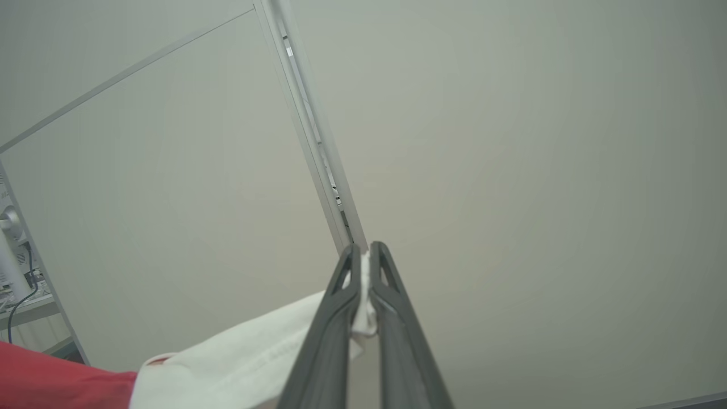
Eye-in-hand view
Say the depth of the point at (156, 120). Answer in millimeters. About 685 millimeters from the camera.
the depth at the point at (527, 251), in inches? I'd estimate 24 inches.
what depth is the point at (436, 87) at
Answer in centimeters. Roughly 57 centimeters.
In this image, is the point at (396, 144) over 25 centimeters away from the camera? yes
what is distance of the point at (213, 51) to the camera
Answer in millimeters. The depth is 624 millimeters.
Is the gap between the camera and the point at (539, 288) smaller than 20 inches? no
